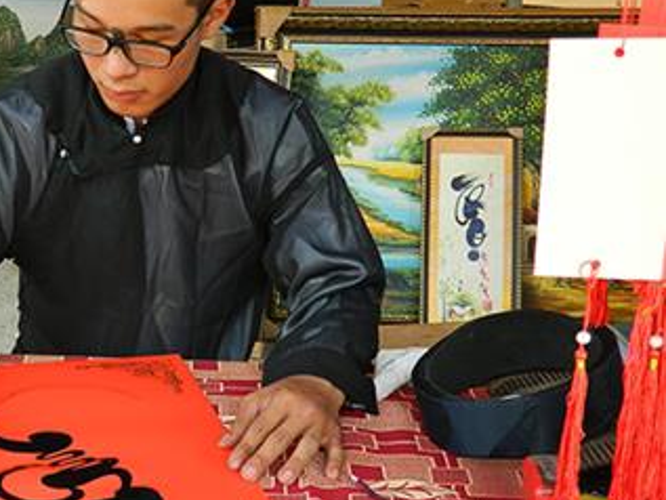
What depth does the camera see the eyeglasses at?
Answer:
Its depth is about 1.9 m.
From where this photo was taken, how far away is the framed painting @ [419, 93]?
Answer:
2.9 m or so.
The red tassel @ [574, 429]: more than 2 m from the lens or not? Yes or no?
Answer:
no
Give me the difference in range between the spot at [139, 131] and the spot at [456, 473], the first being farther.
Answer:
My estimate is 0.4 m.
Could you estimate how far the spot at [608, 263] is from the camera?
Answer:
Depth: 1.5 m.
